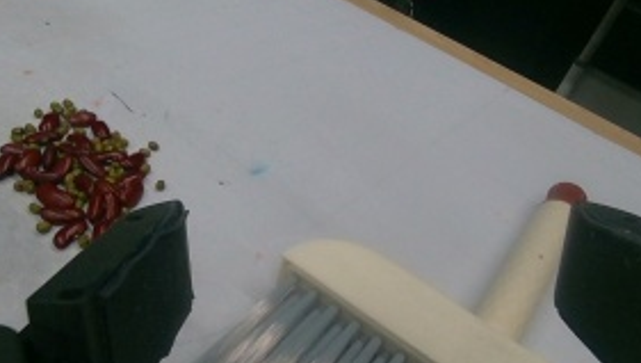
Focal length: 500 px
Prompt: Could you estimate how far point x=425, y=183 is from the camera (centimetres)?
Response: 28.5 cm

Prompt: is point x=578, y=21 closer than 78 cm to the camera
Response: no

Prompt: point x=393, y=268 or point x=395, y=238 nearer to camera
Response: point x=393, y=268

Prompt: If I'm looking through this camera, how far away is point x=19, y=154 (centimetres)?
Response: 22.2 cm

